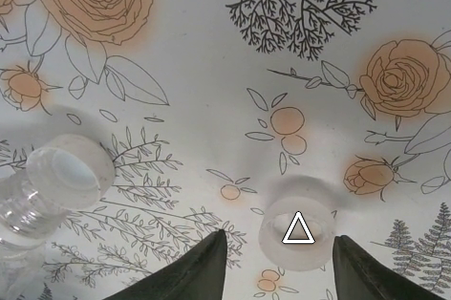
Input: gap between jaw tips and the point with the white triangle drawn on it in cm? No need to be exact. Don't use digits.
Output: two centimetres
